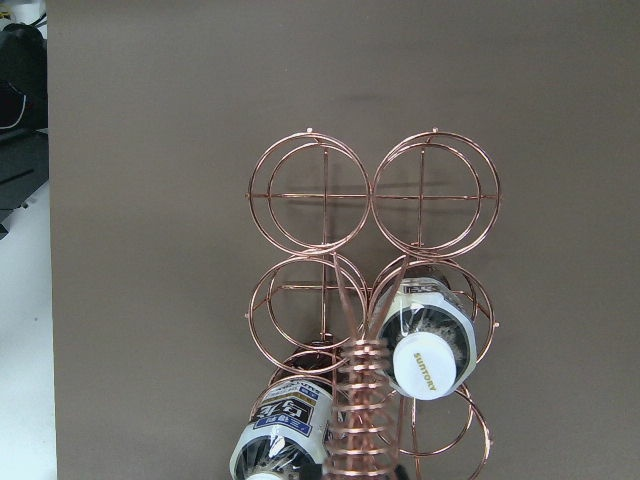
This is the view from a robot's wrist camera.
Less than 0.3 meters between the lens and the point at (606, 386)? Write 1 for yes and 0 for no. 0
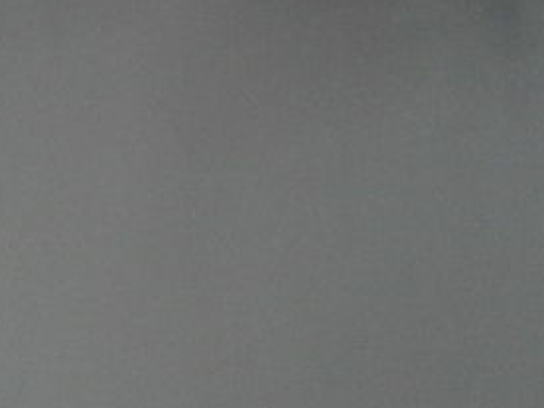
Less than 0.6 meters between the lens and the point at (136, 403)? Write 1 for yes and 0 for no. 1
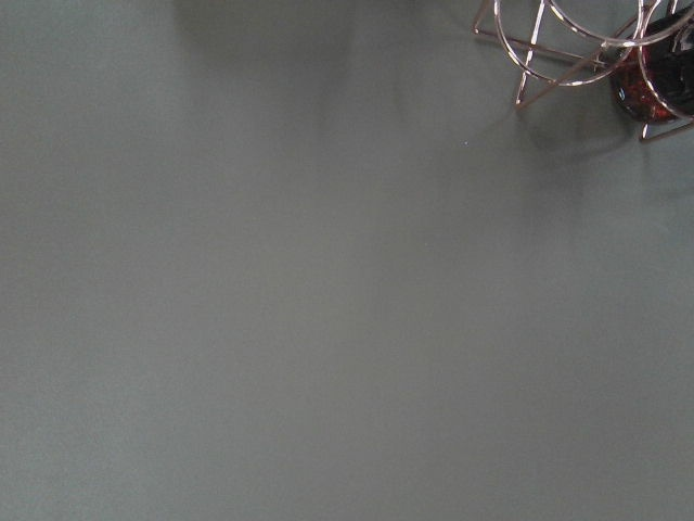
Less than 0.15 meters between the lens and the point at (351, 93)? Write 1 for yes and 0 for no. 0
